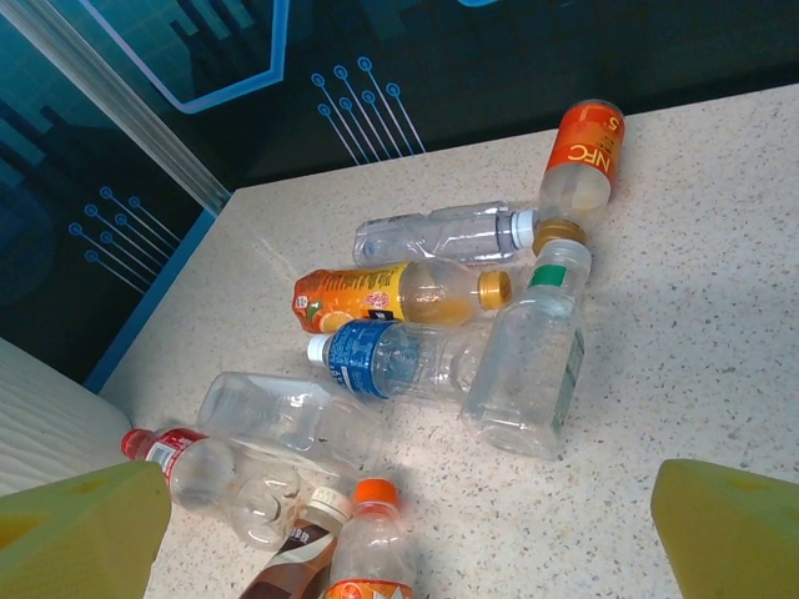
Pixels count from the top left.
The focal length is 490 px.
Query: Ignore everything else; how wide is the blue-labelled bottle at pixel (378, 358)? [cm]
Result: 5.7 centimeters
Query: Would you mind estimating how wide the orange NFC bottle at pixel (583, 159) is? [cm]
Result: 5.6 centimeters
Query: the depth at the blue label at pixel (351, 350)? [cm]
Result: 38.6 centimeters
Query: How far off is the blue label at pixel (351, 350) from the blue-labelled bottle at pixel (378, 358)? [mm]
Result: 26 millimeters
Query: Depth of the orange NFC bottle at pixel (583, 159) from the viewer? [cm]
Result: 40.2 centimeters
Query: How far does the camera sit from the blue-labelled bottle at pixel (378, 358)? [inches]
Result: 14.7 inches
